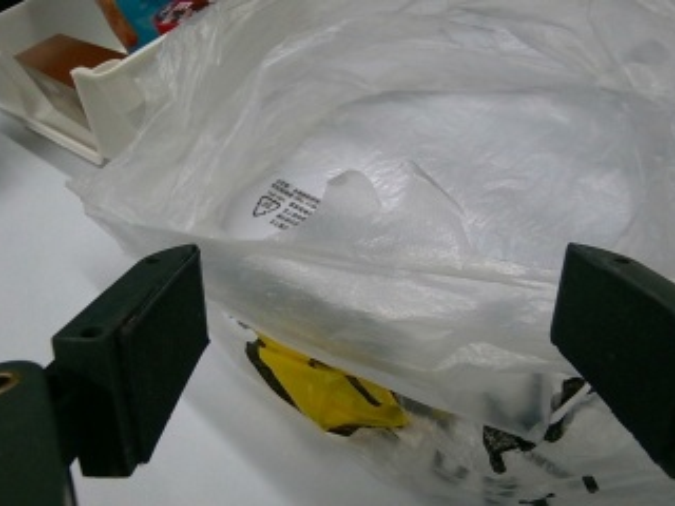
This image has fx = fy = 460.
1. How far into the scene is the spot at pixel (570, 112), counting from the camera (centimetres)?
approx. 26 cm
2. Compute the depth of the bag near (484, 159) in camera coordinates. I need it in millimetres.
approx. 252 mm
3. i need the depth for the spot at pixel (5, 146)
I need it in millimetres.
approx. 418 mm
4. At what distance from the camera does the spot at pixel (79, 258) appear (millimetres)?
approx. 284 mm
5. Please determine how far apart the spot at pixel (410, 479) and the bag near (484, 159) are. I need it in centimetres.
approx. 17 cm
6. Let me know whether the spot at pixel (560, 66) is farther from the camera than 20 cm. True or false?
true
